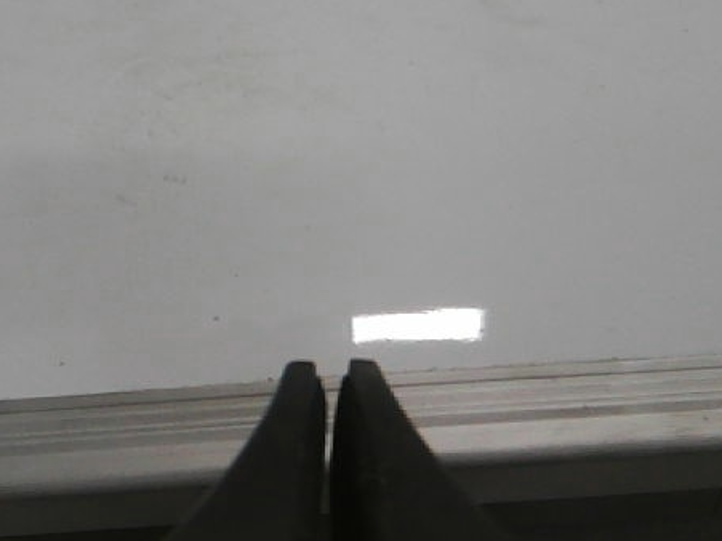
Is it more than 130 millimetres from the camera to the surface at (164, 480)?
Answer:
yep
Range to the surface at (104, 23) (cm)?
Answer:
approximately 17.7 centimetres
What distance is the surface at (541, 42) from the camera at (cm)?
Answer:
approximately 18.3 centimetres
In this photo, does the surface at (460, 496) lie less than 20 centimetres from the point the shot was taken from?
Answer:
yep
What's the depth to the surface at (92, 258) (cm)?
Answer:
approximately 17.8 centimetres
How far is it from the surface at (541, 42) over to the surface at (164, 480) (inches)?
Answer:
approximately 5.1 inches
